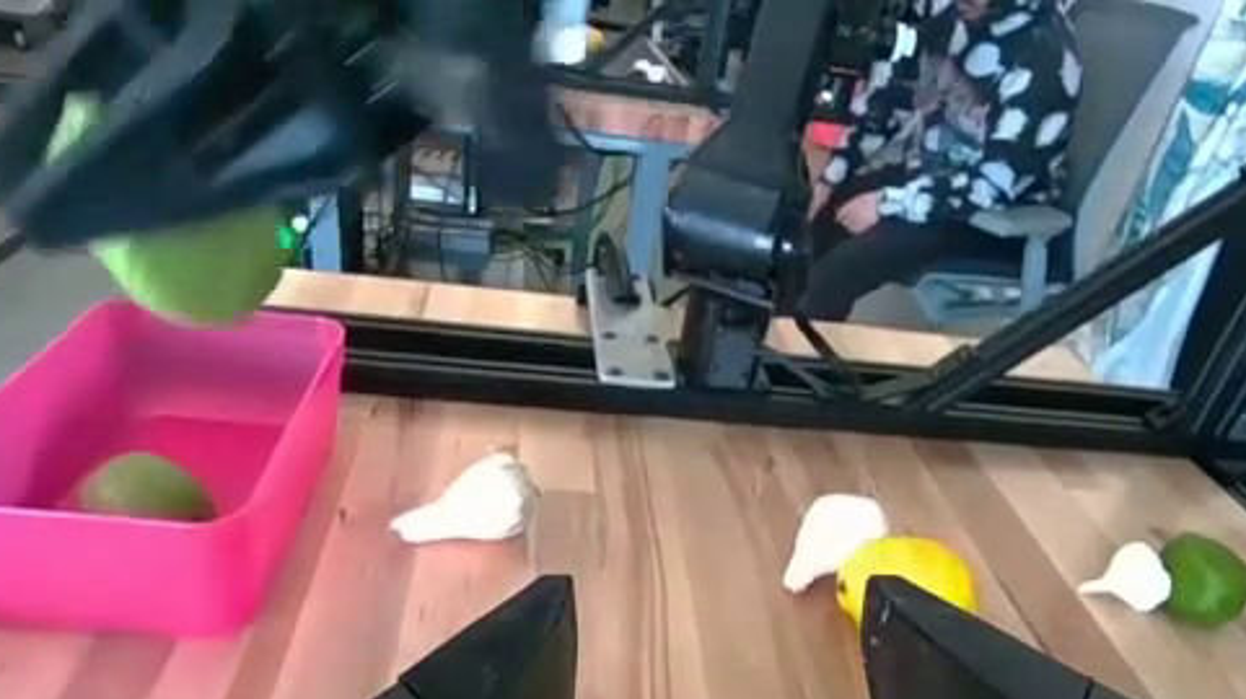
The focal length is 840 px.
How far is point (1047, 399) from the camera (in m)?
0.628
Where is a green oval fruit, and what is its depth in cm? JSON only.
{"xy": [200, 270], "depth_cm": 21.9}
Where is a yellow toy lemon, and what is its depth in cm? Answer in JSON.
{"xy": [887, 552], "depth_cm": 40.1}
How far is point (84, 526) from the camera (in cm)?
30.1
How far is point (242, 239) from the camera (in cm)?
21.9
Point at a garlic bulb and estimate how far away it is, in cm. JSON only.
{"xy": [483, 506], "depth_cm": 41.0}
